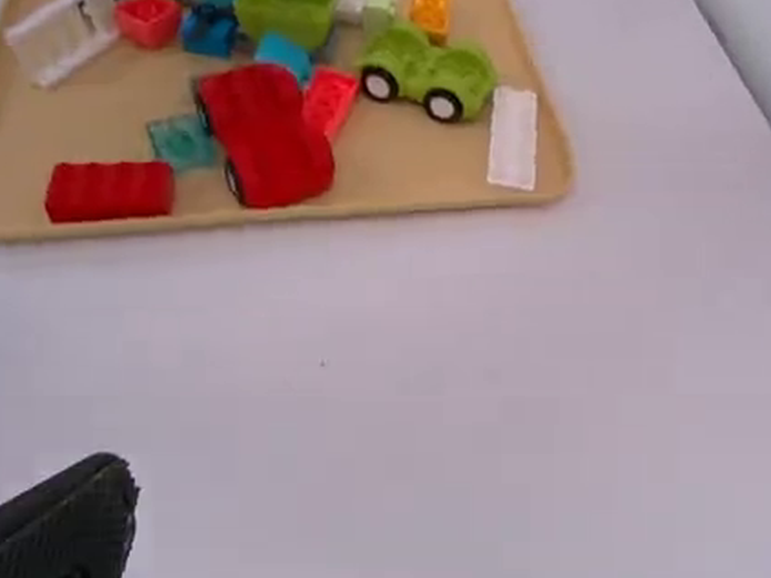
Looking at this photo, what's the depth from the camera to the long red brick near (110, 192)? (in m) 0.40 m.
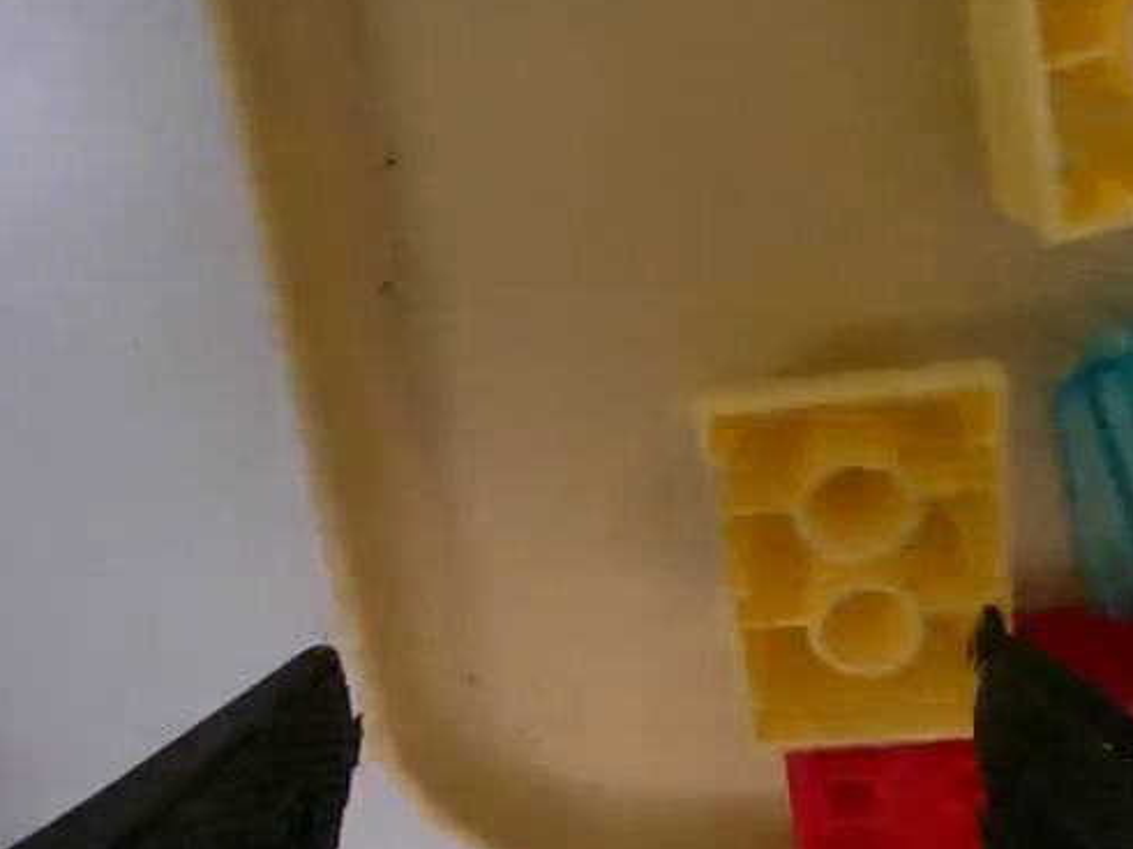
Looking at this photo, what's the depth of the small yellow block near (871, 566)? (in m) 0.11 m.
